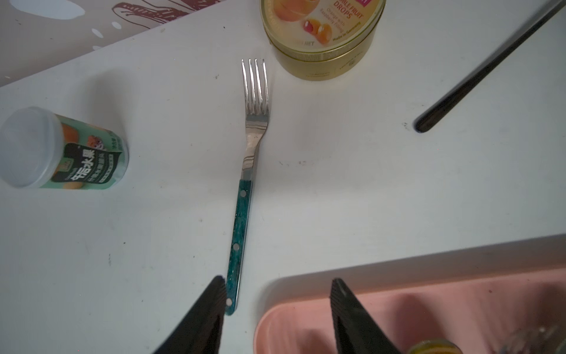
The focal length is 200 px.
The distance separating the pink tray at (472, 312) from the fingertips is 15.4 cm.
Straight-line range from the fingertips to the fork: 15.7 cm.
